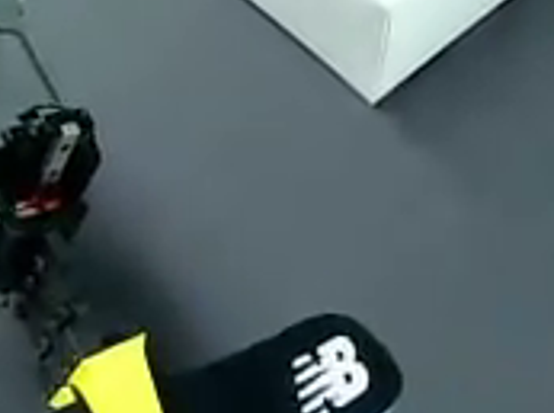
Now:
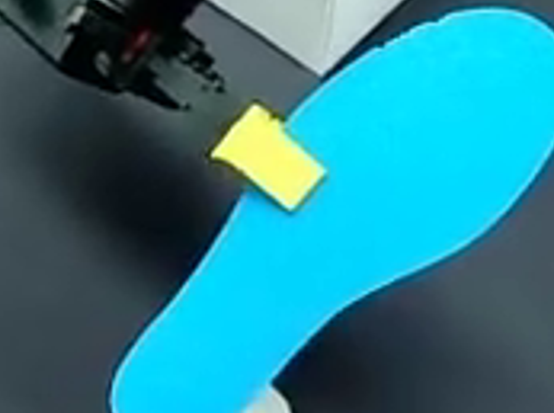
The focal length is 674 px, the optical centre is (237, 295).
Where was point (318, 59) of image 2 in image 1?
[370, 85]
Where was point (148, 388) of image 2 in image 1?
moved
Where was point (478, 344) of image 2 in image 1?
[499, 394]
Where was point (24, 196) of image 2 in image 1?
hidden
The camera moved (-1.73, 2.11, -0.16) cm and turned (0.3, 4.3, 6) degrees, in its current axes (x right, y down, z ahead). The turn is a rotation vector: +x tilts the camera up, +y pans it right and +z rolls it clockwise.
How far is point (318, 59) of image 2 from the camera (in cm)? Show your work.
In image 1: (370, 85)
Lens distortion: too large to triangulate
Depth: about 54.4 cm
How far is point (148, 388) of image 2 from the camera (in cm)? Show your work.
In image 1: it moved, so can't triangulate
Depth: about 30.9 cm
